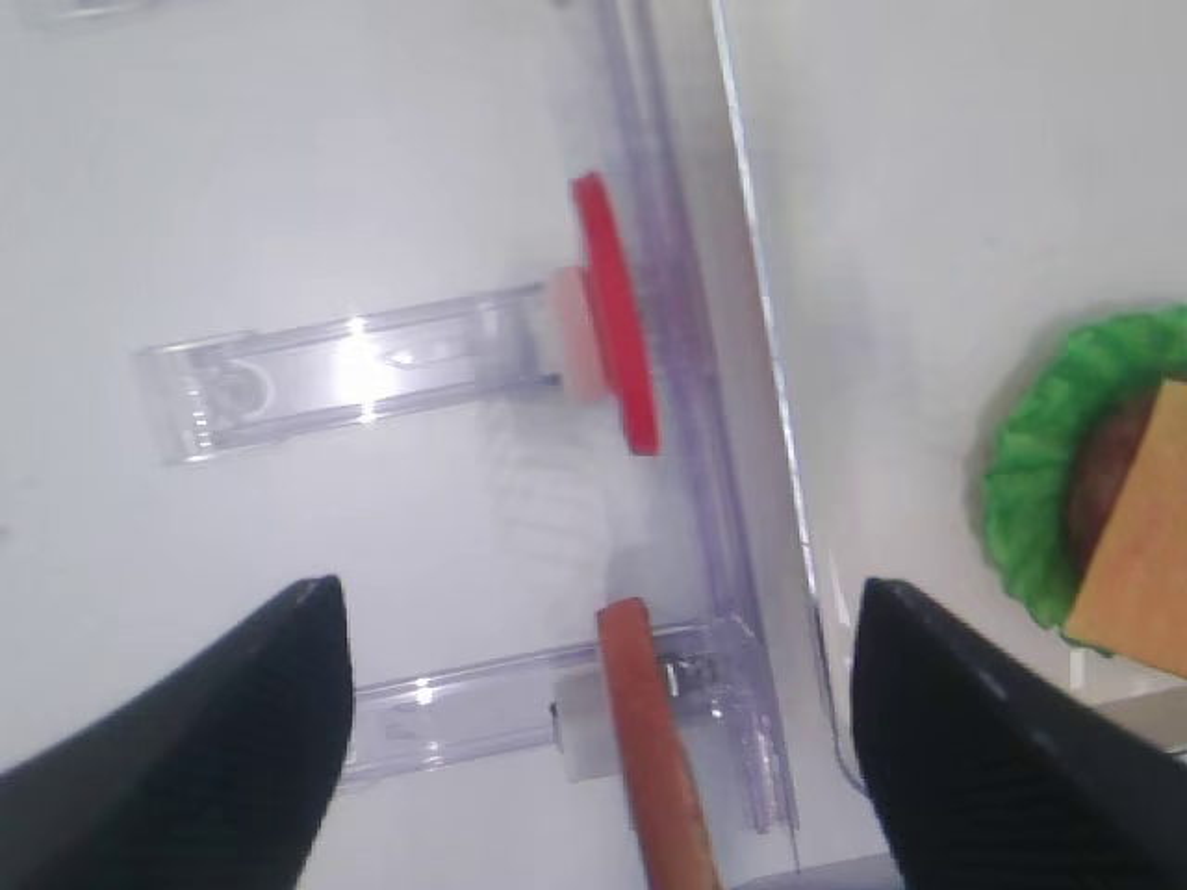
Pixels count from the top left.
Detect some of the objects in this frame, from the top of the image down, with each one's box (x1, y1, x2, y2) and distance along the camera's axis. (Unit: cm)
clear plastic drawer organizer: [135, 0, 796, 886], 22.8 cm
red plastic strip: [573, 172, 660, 456], 22.5 cm
green toy lettuce: [983, 306, 1187, 629], 29.6 cm
brown toy patty: [1065, 388, 1157, 569], 28.3 cm
red plastic strip: [597, 599, 721, 890], 23.0 cm

